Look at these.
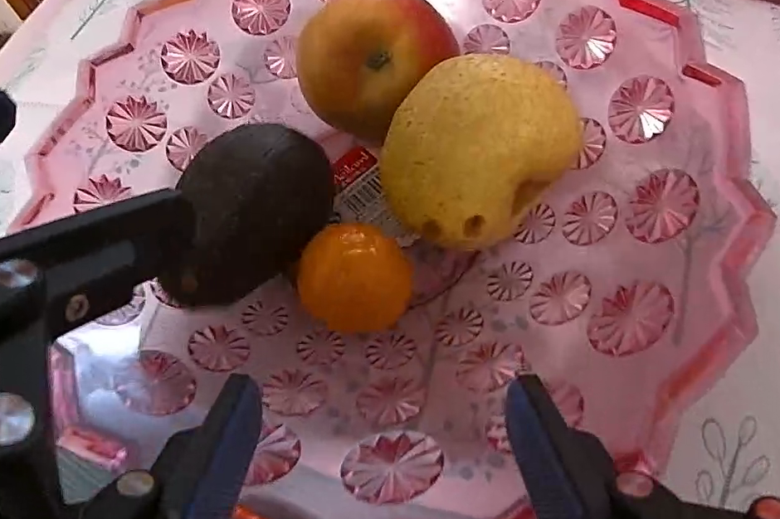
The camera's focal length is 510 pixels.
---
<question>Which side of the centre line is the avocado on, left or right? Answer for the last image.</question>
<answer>left</answer>
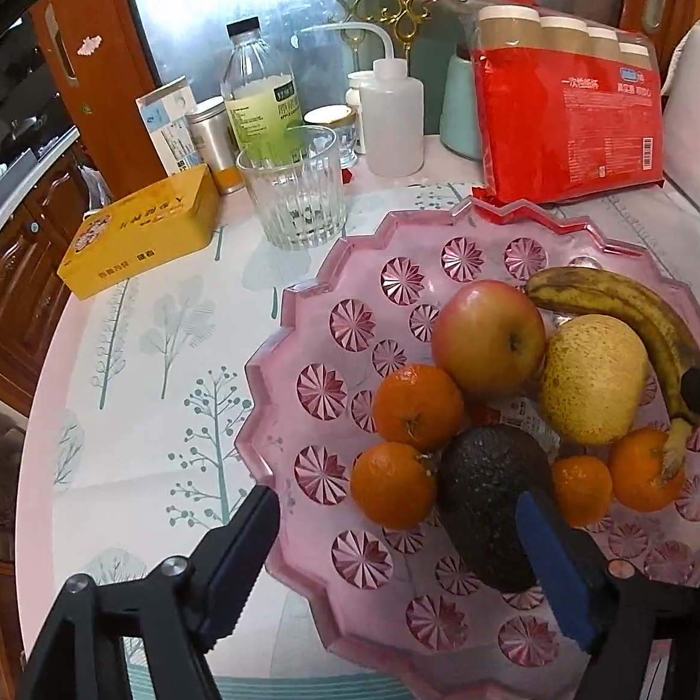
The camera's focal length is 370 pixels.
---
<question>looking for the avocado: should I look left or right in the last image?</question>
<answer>right</answer>
